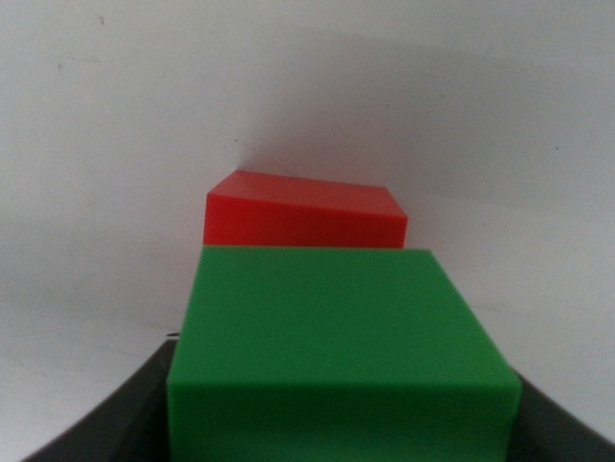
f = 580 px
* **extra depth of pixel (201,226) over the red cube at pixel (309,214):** 4.4 centimeters
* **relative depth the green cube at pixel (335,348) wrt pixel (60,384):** -10.4 centimeters
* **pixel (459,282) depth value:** 19.1 centimeters
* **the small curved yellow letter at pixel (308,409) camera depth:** Can't see any small curved yellow letter
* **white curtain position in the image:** White curtain not visible
